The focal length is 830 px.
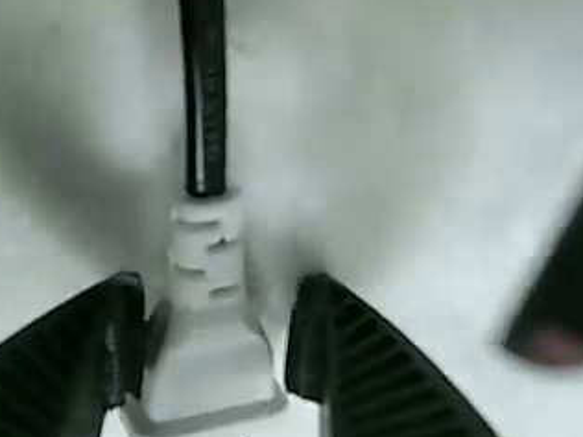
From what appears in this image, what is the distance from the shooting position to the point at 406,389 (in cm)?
10.4

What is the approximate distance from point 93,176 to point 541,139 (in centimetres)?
5.8

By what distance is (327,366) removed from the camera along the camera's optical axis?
109mm

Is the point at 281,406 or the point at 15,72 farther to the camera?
the point at 281,406

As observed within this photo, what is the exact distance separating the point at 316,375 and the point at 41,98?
0.170 ft

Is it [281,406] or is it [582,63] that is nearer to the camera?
[582,63]

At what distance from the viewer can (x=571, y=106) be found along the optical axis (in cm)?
10.5

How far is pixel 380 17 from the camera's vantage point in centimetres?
9.9

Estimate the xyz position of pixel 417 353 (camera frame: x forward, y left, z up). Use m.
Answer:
(0.110, -0.016, -0.017)

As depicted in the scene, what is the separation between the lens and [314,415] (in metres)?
0.137

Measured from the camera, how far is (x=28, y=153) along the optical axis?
0.111 meters

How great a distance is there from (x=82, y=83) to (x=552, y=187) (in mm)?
62

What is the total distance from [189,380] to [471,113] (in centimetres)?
5.4

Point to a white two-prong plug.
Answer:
(205, 367)

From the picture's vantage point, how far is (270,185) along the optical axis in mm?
113

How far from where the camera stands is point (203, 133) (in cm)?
10.4

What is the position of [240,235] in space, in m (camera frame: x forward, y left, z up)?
(0.114, 0.007, -0.002)
